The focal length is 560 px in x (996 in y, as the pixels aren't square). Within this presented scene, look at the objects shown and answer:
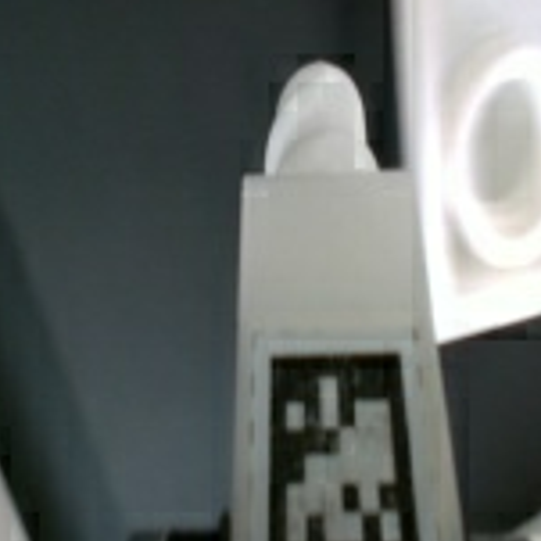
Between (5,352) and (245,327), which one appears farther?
(5,352)

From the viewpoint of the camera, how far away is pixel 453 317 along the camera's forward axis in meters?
0.15

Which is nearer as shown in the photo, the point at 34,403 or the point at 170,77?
the point at 170,77

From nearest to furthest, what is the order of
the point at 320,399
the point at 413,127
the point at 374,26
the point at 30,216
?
1. the point at 320,399
2. the point at 413,127
3. the point at 374,26
4. the point at 30,216

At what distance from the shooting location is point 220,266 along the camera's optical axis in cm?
19.2

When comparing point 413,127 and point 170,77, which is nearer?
point 413,127

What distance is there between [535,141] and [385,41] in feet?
0.16

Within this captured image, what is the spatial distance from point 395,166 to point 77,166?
0.10m

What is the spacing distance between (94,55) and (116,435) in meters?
0.07

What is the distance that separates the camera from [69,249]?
0.20m

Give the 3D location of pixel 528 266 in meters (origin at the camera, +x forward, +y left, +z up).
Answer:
(0.154, -0.072, 0.001)

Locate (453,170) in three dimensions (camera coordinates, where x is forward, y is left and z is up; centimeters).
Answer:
(14.9, -4.9, 1.5)

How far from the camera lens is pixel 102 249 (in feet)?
0.64

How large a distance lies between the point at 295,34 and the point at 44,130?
83 millimetres

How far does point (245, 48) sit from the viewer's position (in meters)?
0.18

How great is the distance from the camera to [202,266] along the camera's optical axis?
0.631ft

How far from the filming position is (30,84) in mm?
187

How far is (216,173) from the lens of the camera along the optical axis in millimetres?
186

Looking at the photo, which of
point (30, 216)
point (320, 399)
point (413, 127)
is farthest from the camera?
point (30, 216)

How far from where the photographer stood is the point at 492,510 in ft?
0.64

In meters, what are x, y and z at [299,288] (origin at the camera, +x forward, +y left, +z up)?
(0.082, -0.004, -0.001)

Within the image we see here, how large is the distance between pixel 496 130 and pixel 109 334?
13.3 cm

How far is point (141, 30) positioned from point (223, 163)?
0.112 feet
